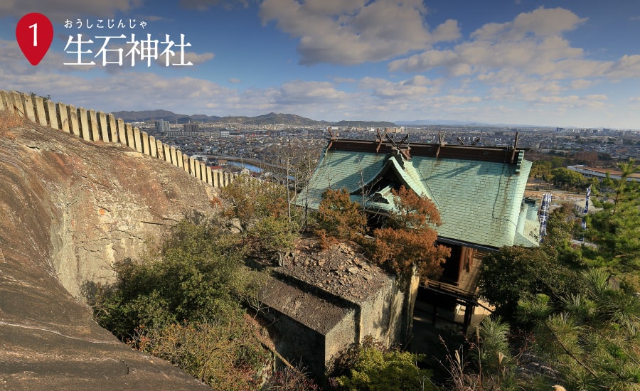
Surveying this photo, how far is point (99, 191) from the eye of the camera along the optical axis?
40.7ft

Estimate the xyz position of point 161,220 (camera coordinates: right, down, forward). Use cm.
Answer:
(-731, 117, 1402)

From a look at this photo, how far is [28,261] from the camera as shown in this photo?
18.6 ft

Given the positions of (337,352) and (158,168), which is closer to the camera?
(337,352)

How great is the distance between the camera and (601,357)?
5.29 metres

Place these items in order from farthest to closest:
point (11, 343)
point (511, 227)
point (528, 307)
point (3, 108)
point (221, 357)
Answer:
point (511, 227)
point (3, 108)
point (221, 357)
point (528, 307)
point (11, 343)

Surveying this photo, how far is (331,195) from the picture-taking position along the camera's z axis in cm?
1437

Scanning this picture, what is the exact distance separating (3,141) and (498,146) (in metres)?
21.9

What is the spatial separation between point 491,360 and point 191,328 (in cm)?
797

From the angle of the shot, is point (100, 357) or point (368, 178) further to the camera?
point (368, 178)

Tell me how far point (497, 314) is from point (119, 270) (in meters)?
16.2

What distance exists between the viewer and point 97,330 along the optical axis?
4.57m

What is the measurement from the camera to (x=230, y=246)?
42.5ft

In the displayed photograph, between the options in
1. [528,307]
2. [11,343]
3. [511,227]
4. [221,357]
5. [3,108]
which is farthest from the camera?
[511,227]

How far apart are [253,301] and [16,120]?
11081 mm

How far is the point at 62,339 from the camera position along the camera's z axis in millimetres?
3688

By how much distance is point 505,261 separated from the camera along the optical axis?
13523 mm

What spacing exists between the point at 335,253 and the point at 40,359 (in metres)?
10.9

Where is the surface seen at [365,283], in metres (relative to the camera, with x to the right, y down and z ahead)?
(1.83, 3.50, 12.09)

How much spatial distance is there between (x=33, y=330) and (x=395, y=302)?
12.3 meters

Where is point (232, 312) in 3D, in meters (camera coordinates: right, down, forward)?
(-3.05, 4.10, 10.62)

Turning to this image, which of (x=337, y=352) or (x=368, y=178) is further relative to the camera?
(x=368, y=178)

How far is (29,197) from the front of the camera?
27.2 feet
